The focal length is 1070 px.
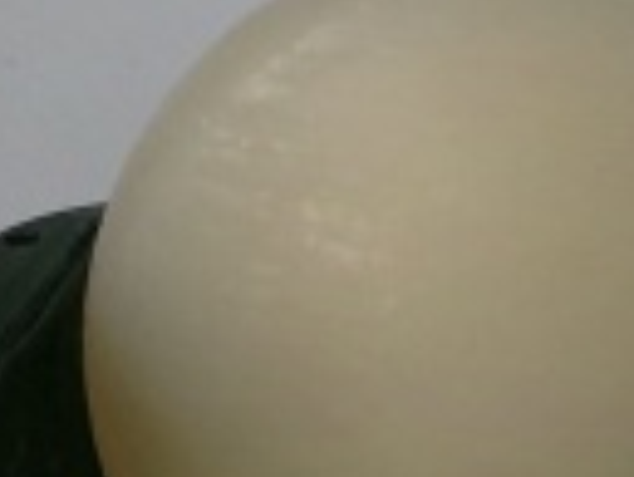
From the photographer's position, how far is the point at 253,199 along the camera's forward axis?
2.92 inches

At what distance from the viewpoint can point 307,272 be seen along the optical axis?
0.239ft

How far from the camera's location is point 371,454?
0.240 feet

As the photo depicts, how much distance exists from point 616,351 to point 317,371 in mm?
20

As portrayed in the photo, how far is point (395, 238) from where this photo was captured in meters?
0.071

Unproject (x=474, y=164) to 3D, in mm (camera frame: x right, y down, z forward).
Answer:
(10, -5, 70)

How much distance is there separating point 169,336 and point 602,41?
37 mm

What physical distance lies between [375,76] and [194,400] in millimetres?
26

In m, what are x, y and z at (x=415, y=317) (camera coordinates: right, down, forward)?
(0.007, 0.005, 0.071)

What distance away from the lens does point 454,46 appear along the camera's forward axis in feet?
0.235

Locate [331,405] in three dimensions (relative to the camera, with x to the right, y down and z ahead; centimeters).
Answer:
(0.1, 1.1, 7.3)

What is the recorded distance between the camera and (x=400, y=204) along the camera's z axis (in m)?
0.071

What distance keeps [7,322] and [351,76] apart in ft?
0.097

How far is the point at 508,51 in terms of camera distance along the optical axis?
71mm

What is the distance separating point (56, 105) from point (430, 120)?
0.500 feet

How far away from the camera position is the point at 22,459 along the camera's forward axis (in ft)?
0.246

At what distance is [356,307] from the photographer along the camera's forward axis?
0.236 feet

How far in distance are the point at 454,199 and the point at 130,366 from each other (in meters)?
0.027
